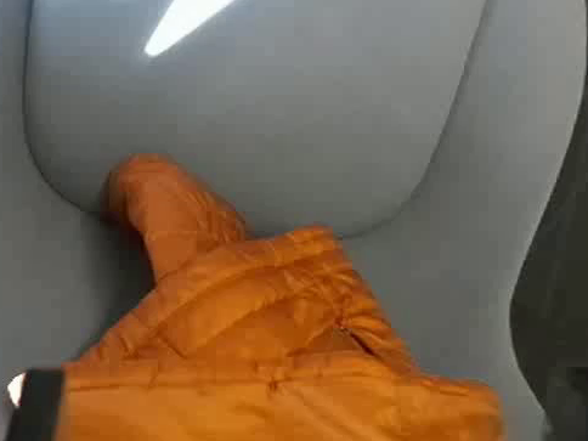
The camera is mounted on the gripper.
estimated depth of the gray chair near x=260, y=109:
76.1 cm.
measured depth of the spot at pixel x=541, y=128:
80.0 cm.
the spot at pixel x=390, y=78 depth value:
77.9 cm.
depth at the spot at pixel x=324, y=386:
57.4 cm.
greater camera distance (the spot at pixel x=246, y=310, the spot at pixel x=231, y=92):
The spot at pixel x=231, y=92.
depth to the spot at pixel x=232, y=105:
75.6 cm.
